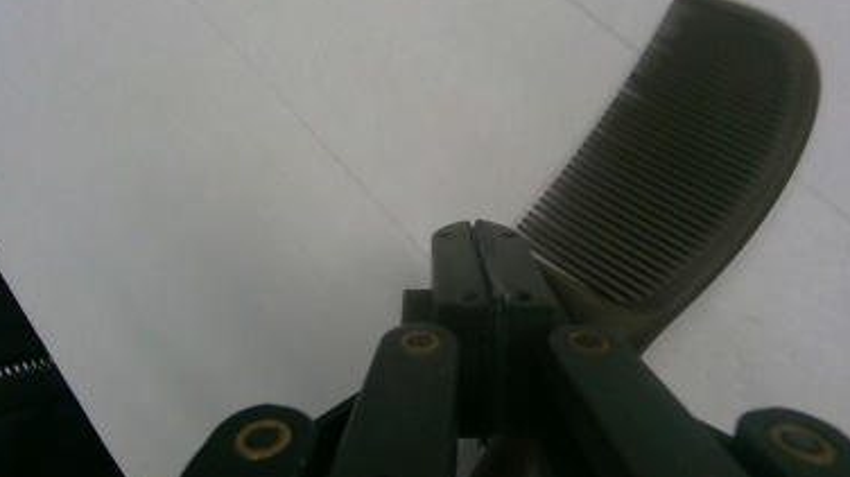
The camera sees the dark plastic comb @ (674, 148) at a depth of 14cm.
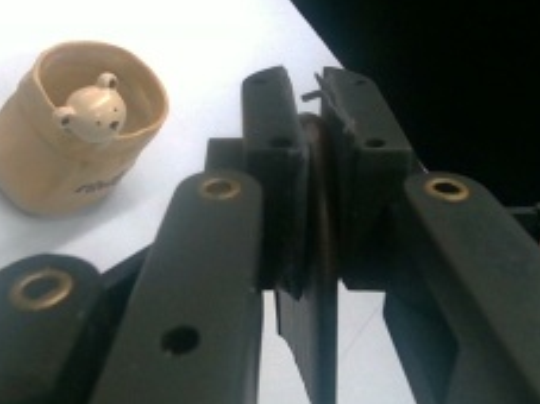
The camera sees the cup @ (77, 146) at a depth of 26cm.
